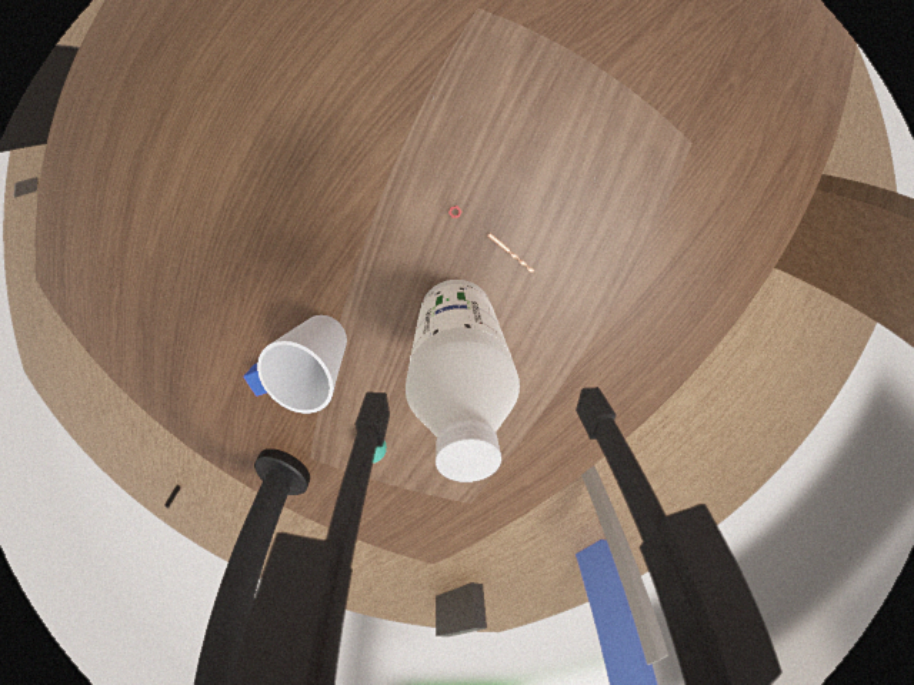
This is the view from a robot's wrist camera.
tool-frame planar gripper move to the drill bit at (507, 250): Right: 3.8cm and up: 2.3cm.
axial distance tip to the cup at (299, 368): 14.7cm.
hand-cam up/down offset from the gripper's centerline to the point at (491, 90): Up: 17.0cm.
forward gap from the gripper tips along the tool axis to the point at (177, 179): 18.3cm.
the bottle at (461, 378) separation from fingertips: 4.3cm.
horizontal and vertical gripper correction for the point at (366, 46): Left: 8.6cm and up: 22.2cm.
